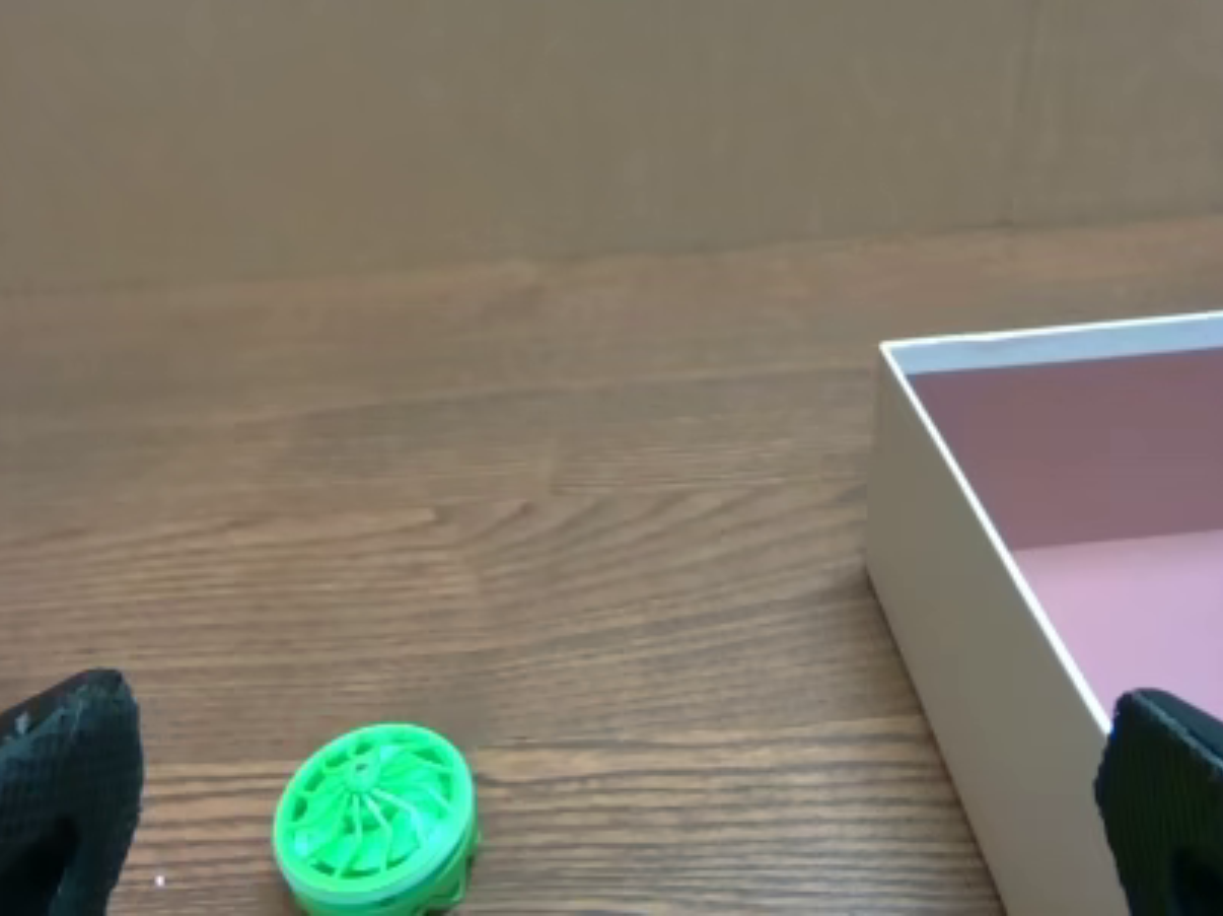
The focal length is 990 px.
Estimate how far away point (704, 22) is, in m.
0.54
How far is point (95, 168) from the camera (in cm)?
56.9
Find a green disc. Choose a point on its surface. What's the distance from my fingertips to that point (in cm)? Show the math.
Where the fingertips would meet: at (617, 721), depth ≈ 9.5 cm
Green disc: at (375, 804), depth ≈ 25.1 cm
Ahead = object depth - fingertip depth = 25.1 - 9.5 = 15.6 cm
Right of the fingertips ≈ -6.3 cm
Down from the fingertips ≈ 7.7 cm
Distance = √(ahead² + right² + down²) = √(15.6² + (-6.3)² + 7.7²) = 18.5 cm
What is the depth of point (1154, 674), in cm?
30.2
